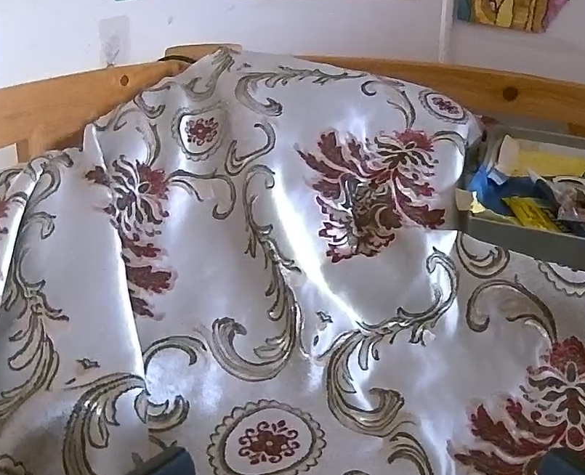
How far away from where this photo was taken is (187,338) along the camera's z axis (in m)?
0.338

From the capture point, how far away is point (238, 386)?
0.332 metres

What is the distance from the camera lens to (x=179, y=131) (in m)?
0.484

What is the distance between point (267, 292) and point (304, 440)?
0.125 meters

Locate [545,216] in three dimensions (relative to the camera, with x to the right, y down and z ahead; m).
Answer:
(0.234, -0.025, 0.465)

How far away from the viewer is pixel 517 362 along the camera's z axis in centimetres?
35.5

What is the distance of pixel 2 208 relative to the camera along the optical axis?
31.7 cm

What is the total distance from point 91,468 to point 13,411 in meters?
0.049

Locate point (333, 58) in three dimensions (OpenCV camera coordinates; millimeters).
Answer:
(49, -241, 693)

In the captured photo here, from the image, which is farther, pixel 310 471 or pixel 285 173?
pixel 285 173

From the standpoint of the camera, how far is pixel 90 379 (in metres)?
0.239

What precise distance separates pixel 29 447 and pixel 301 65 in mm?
483

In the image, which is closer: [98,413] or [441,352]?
[98,413]

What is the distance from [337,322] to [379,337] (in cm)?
3.6

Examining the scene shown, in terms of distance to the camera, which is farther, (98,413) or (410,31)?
(410,31)

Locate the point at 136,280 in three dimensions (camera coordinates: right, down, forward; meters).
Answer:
(-0.109, 0.028, 0.367)

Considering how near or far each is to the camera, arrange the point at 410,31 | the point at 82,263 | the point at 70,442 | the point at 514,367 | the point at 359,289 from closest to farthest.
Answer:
the point at 70,442 < the point at 82,263 < the point at 514,367 < the point at 359,289 < the point at 410,31

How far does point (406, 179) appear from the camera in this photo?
1.602 feet

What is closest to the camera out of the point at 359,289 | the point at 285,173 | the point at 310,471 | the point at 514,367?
the point at 310,471

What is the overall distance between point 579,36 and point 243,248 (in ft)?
1.817

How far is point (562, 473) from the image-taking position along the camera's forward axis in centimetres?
10.0

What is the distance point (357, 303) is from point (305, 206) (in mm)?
92

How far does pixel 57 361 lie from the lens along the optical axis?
0.827 ft
